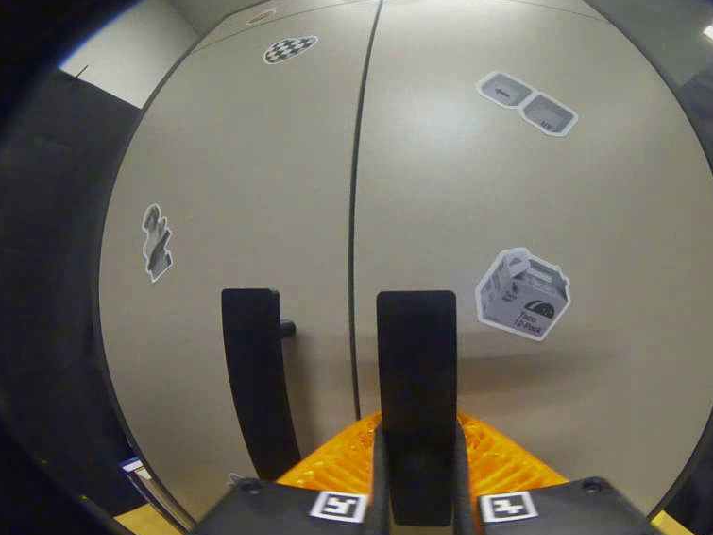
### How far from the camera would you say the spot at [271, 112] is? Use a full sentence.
The depth of the spot at [271, 112] is 7.0 inches.

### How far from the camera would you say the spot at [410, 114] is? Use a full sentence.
The depth of the spot at [410, 114] is 6.0 inches.

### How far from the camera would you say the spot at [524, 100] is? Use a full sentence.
The depth of the spot at [524, 100] is 5.3 inches.

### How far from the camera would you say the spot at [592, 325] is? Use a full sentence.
The depth of the spot at [592, 325] is 4.5 inches.

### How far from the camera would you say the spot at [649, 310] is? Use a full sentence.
The depth of the spot at [649, 310] is 4.1 inches.

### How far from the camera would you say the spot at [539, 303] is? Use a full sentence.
The depth of the spot at [539, 303] is 4.8 inches.

